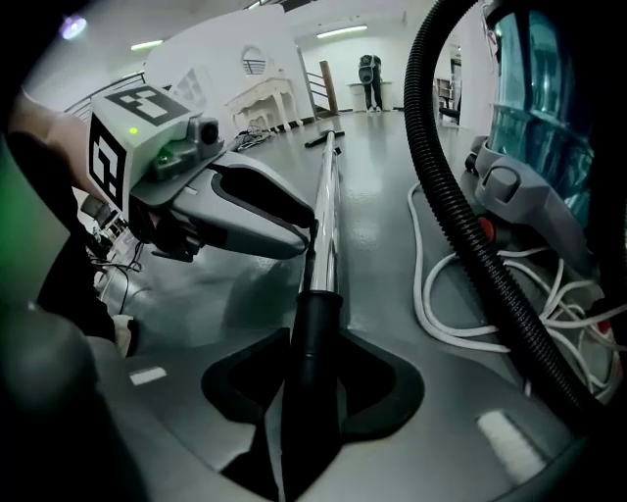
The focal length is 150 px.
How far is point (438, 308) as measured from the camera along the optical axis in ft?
0.362

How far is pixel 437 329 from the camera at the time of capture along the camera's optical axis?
9.7cm

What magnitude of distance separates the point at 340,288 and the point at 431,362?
108 millimetres

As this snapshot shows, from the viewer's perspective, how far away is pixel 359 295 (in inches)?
5.51

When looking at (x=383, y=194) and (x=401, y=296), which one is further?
(x=383, y=194)

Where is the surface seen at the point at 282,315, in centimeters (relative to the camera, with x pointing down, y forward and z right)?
(6.2, 14.3, -3.2)

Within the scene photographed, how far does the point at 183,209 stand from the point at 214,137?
72 millimetres

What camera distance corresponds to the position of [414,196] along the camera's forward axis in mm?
217

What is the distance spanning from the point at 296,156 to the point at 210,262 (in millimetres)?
538

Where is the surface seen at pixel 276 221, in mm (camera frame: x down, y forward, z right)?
(-24, 102, -27)

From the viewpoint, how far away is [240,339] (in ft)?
0.451

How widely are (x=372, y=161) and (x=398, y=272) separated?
0.344 meters

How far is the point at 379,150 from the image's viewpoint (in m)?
0.404

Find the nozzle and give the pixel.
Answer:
(323,139)

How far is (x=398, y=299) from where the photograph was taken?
12.8cm

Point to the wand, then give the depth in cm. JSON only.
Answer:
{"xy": [328, 216], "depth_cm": 14.2}

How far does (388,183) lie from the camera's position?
0.844 feet

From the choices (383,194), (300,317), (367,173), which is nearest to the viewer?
(300,317)

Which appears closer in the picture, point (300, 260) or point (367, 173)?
point (300, 260)
